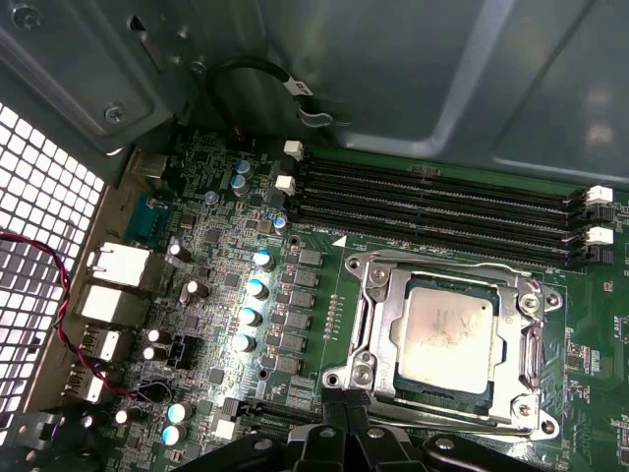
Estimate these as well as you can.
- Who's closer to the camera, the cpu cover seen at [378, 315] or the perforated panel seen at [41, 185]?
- the perforated panel
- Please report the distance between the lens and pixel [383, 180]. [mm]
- 204 millimeters
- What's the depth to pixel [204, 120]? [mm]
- 213 millimeters
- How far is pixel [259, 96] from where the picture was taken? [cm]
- 18.7 centimeters
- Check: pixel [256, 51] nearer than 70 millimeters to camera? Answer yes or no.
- no
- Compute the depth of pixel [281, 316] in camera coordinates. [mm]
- 187 millimeters
